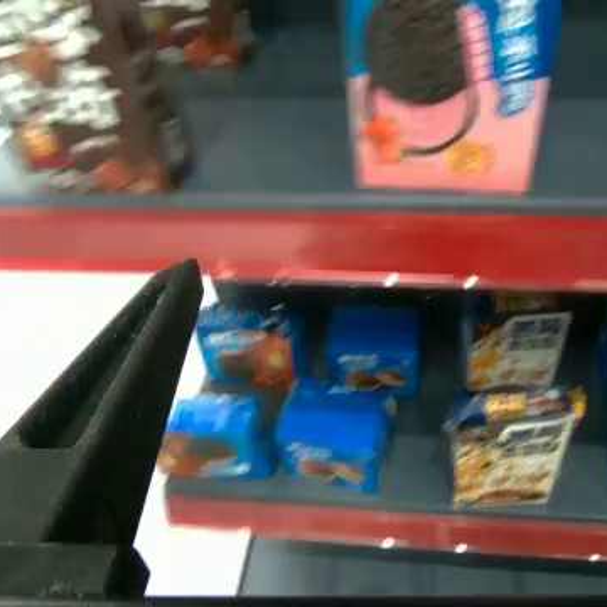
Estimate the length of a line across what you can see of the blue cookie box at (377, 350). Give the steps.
True size: about 10.4 cm
Edge pixels: (327, 350), (417, 350)
Size in pixels = 417 - 327 = 90 px
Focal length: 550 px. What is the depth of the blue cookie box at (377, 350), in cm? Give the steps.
Distance = focal length * true size / size in pixels = 550 * 10.4 / 90 = 63.6 cm
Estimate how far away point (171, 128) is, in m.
0.311
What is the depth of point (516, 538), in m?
0.587
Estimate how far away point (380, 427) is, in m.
0.565
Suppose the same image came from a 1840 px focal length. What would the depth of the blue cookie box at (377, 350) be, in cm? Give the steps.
Distance = focal length * true size / size in pixels = 1840 * 10.4 / 90 = 212.6 cm
